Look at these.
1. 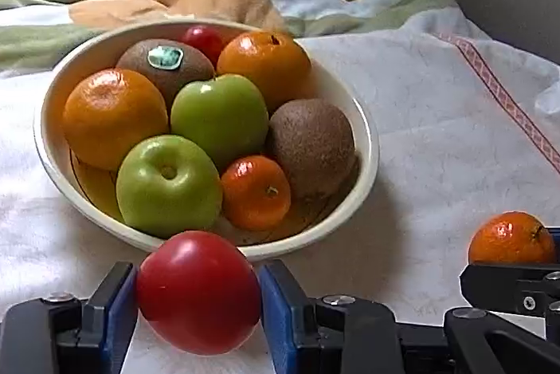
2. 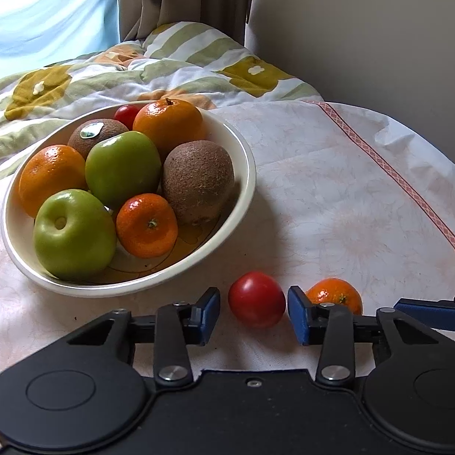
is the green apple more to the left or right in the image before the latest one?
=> left
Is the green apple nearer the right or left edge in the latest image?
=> left
